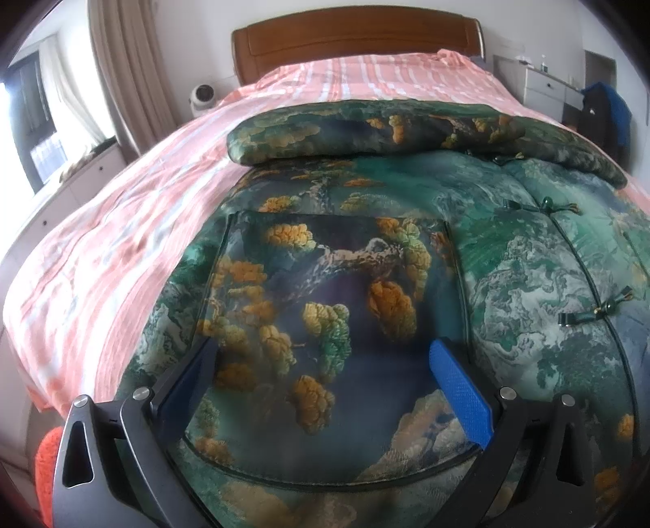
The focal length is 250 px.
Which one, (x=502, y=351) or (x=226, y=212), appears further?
(x=226, y=212)

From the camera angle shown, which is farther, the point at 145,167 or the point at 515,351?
the point at 145,167

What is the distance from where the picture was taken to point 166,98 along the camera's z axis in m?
1.297

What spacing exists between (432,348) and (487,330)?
2.8cm

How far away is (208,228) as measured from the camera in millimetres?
152

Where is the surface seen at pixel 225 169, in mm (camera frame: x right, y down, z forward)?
(-122, -129, 285)

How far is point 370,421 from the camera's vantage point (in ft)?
0.245

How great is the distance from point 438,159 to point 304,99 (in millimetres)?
640

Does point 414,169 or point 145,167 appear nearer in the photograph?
point 414,169

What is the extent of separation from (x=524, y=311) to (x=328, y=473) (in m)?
0.105

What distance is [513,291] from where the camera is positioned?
95mm

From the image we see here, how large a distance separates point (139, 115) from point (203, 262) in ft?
6.151

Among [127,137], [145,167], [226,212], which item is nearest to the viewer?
[226,212]

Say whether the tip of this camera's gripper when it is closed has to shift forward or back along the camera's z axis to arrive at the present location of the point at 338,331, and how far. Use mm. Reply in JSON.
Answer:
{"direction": "back", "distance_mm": 32}

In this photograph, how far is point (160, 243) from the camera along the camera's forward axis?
0.196 metres

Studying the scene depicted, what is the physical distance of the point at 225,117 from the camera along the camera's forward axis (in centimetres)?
55.4

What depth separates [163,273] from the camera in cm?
16.6

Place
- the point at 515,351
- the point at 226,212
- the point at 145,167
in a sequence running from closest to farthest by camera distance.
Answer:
1. the point at 515,351
2. the point at 226,212
3. the point at 145,167

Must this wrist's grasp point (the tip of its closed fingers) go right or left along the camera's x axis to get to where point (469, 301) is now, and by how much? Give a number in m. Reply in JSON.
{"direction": "right", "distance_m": 0.067}

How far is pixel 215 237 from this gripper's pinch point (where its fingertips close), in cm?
8.4

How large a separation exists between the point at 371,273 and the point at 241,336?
6.4 cm

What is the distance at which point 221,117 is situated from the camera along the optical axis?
568 mm

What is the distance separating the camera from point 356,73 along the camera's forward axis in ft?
3.201

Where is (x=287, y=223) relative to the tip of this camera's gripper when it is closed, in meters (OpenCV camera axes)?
(-0.019, -0.061, 0.008)

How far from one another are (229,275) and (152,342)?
5.4 cm

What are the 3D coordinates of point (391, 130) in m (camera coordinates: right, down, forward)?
(0.064, -0.129, 0.199)

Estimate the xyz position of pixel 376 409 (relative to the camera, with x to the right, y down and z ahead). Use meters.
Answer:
(0.019, 0.049, 0.077)
